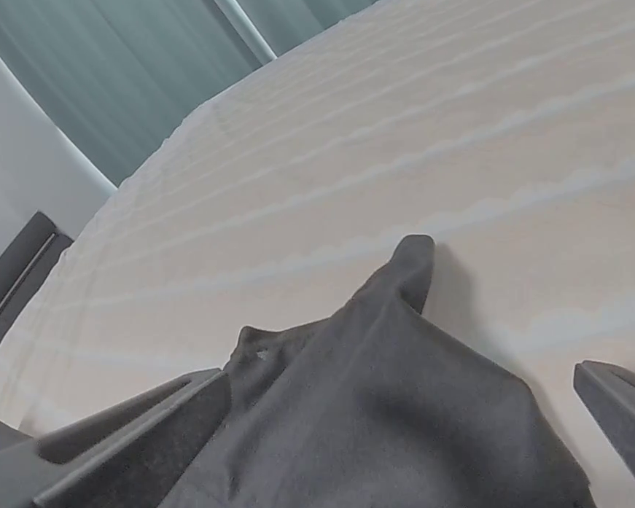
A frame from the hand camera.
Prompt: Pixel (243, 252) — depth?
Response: Roughly 33.9 cm.

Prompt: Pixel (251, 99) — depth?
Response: Roughly 82.7 cm.

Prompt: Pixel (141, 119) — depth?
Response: Roughly 190.4 cm.

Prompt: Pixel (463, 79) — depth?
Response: Roughly 29.9 cm.

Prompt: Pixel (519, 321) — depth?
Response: Roughly 14.5 cm.

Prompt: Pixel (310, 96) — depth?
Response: Roughly 54.5 cm.

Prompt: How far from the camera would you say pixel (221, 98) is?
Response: Somewhere near 113.8 cm.

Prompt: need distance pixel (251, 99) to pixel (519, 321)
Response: Straight line: 81.8 cm.

